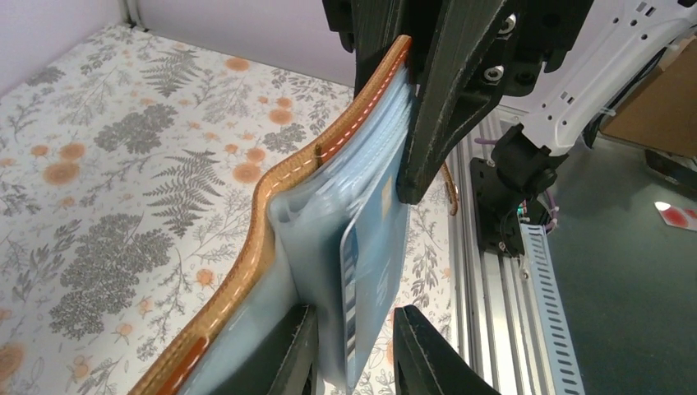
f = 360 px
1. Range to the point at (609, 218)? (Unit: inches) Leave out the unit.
24.8
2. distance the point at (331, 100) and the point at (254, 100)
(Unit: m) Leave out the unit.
0.146
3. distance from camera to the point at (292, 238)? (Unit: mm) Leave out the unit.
73
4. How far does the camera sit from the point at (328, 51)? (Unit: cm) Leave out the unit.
75.6
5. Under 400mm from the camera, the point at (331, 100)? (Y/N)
N
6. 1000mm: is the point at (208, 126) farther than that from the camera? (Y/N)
N
